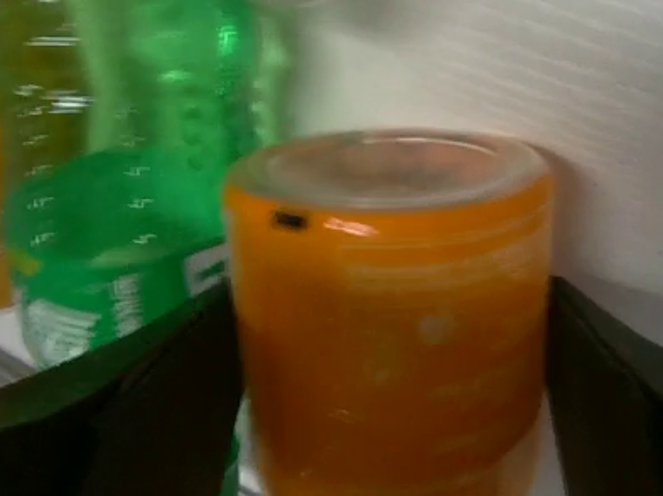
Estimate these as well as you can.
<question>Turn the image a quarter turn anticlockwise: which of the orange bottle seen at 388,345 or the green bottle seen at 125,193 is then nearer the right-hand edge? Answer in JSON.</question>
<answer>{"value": "the orange bottle"}</answer>
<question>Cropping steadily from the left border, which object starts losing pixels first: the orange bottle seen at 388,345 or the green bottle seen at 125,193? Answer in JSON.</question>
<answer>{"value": "the green bottle"}</answer>
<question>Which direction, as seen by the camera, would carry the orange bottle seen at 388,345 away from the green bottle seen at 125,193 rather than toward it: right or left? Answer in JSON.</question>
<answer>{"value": "right"}</answer>
